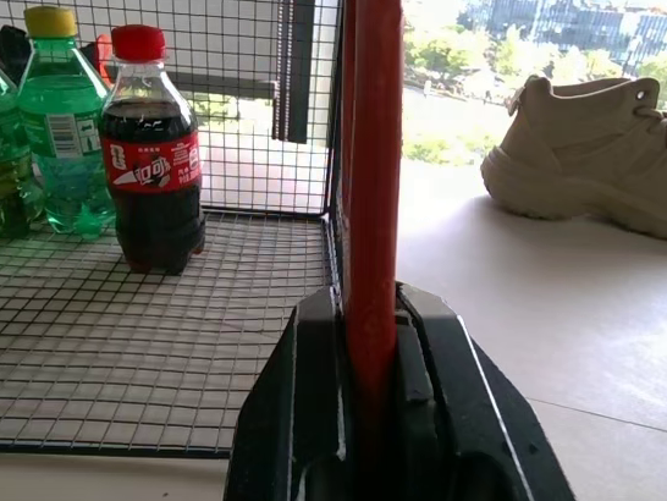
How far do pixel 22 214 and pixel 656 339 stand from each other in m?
0.45

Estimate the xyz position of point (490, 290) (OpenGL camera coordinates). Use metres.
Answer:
(0.114, -0.029, -0.353)

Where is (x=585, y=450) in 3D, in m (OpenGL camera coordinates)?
(0.122, -0.096, -0.234)

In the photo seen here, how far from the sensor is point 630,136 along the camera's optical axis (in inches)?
16.32

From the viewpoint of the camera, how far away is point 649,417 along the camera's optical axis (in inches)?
10.16

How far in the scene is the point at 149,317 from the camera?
28.7 centimetres

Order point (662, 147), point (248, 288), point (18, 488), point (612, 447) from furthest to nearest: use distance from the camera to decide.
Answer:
point (662, 147) > point (248, 288) > point (612, 447) > point (18, 488)

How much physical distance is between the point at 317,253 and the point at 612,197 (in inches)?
11.02

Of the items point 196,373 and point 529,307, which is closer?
point 196,373

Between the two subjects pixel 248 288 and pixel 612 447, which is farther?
pixel 248 288

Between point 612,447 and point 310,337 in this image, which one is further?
point 612,447

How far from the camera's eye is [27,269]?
314 millimetres

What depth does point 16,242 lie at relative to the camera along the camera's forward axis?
1.119 feet

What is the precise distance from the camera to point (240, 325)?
0.29 meters

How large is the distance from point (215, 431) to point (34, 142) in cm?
23.7

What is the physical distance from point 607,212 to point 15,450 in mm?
489

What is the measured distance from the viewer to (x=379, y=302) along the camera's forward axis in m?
0.07

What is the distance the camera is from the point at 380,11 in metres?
0.06

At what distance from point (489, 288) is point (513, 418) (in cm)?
30.6

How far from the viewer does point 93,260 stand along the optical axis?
1.090ft

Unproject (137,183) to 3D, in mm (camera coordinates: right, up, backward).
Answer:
(-118, 40, -285)

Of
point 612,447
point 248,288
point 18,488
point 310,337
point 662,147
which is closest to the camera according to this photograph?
point 310,337

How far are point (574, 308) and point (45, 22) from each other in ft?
1.31
